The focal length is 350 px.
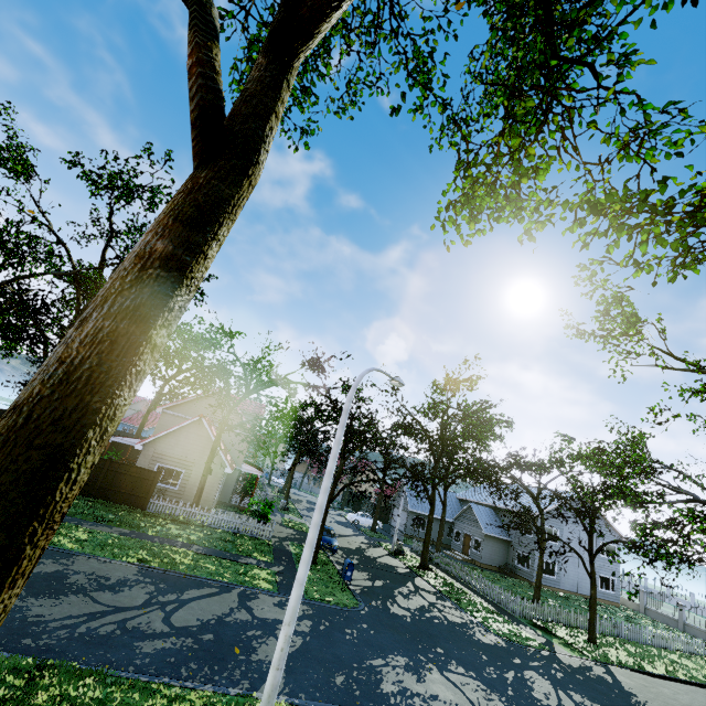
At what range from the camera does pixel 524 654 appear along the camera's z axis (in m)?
16.0

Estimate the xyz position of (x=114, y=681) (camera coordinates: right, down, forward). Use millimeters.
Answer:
(-5154, 7082, 7617)

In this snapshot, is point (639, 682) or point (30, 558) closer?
point (30, 558)

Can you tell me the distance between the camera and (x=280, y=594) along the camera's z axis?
49.8 feet

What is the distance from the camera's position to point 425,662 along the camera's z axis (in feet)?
41.4

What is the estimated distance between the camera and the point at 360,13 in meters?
12.3

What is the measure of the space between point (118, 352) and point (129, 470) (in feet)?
72.4

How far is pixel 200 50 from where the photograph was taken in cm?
557

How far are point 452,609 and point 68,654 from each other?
729 inches

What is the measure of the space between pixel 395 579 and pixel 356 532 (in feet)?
54.0

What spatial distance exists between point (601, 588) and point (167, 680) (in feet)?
138

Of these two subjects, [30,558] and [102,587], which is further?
[102,587]

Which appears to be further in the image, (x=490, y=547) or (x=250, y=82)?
(x=490, y=547)

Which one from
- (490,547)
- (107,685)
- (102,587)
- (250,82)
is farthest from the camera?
(490,547)

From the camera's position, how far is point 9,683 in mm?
6895

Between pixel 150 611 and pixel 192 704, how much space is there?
14.4 ft

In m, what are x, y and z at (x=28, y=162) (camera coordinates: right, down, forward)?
(-24.10, -14.12, 26.19)

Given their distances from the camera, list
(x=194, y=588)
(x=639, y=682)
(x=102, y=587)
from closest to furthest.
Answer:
1. (x=102, y=587)
2. (x=194, y=588)
3. (x=639, y=682)

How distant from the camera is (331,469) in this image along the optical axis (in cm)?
891

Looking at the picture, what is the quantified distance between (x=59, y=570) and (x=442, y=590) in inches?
821

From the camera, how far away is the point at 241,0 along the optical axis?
41.5ft

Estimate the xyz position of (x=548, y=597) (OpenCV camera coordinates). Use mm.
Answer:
(16606, 20722, 29938)

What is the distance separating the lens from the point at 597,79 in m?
8.32
